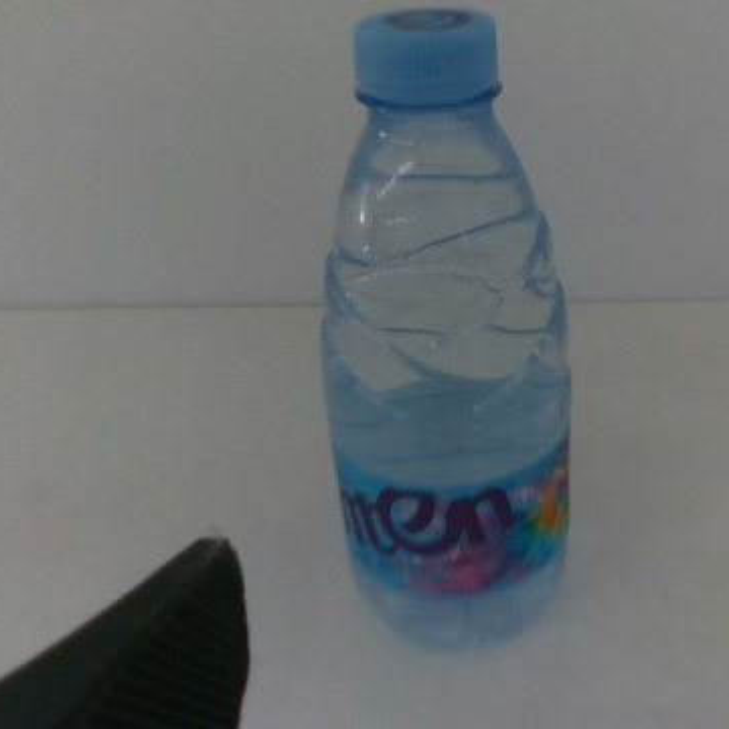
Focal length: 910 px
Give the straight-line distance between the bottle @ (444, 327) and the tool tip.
106 mm

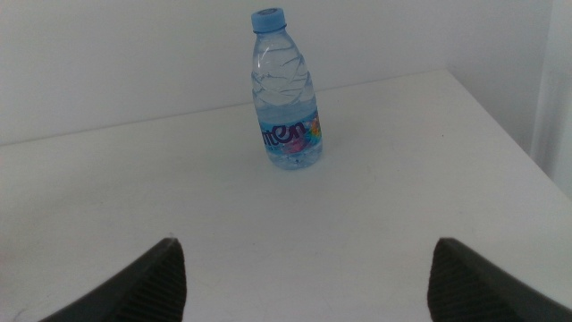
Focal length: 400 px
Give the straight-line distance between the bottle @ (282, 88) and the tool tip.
307 mm

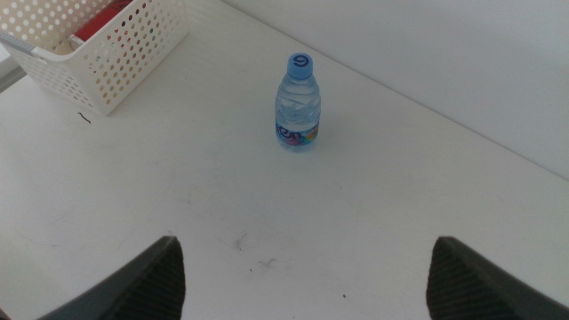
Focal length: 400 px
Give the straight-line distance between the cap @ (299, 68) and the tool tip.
407 mm

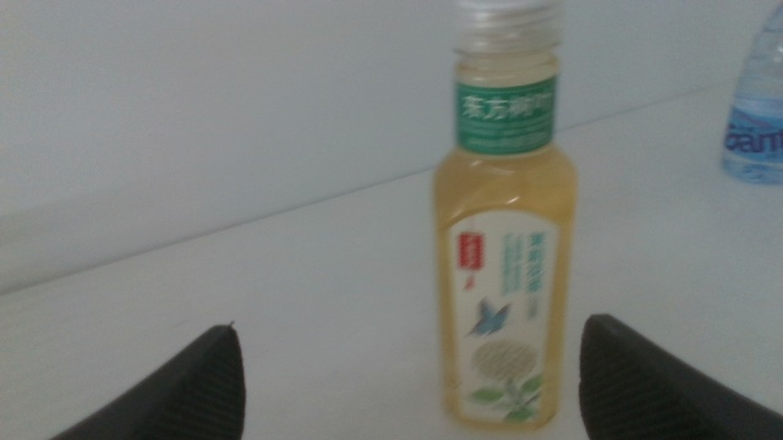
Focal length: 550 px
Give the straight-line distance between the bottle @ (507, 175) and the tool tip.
118 mm

